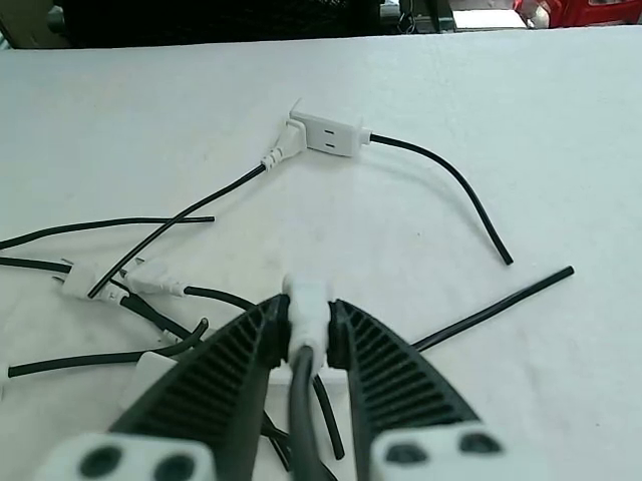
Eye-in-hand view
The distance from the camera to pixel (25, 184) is 30.8 centimetres.
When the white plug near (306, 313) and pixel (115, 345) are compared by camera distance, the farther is pixel (115, 345).
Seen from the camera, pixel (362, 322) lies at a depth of 12.1 centimetres.
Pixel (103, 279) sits 24.5 centimetres from the camera.
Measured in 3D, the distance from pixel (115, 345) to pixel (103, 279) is 3.6 centimetres.
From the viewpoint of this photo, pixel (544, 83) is 34.9 centimetres away.
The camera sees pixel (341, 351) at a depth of 11.9 centimetres.
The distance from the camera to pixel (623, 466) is 20.3 centimetres.
